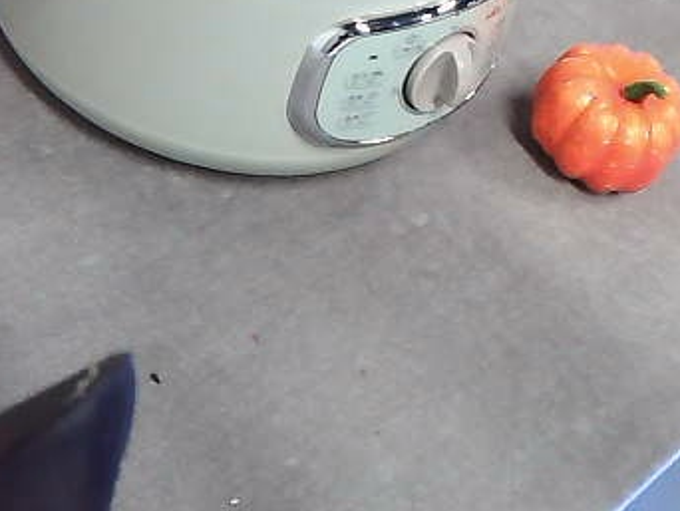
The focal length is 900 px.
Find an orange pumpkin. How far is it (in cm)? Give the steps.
Pixel: (611, 114)
Opposite edges: (555, 62), (663, 170)
Size in pixels = √((663 − 555)² + (170 − 62)²) = 153 px
True size ≈ 8.1 cm
Distance from the camera = focal length × true size ÷ size in pixels = 900 × 8.1 ÷ 153 = 47.6 cm
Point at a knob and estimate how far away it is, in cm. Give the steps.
Pixel: (448, 74)
Opposite edges: (412, 108), (475, 45)
Size in pixels = √((475 − 412)² + (108 − 45)²) = 89 px
True size ≈ 3.9 cm
Distance from the camera = focal length × true size ÷ size in pixels = 900 × 3.9 ÷ 89 = 39.4 cm
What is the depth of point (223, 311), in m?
0.39
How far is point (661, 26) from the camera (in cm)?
60.0
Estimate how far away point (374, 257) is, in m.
0.43
